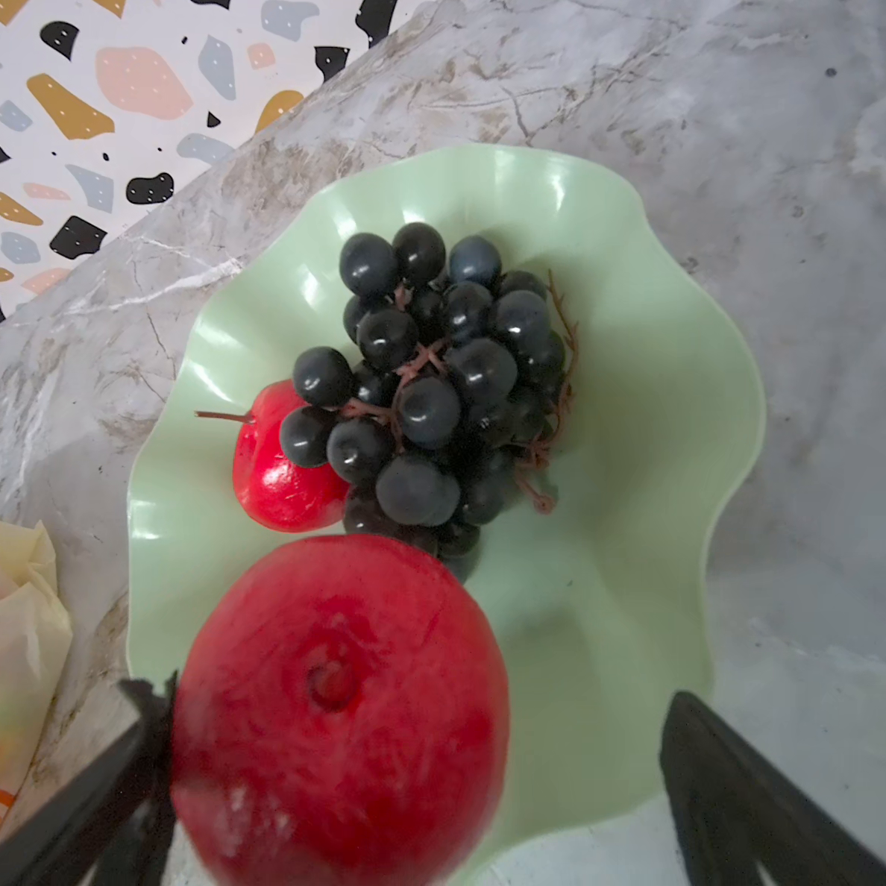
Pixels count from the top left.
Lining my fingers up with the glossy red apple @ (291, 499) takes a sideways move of 5.0 cm to the left.
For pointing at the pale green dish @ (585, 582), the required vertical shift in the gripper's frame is down.
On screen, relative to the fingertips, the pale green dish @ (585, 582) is higher.
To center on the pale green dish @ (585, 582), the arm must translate right.
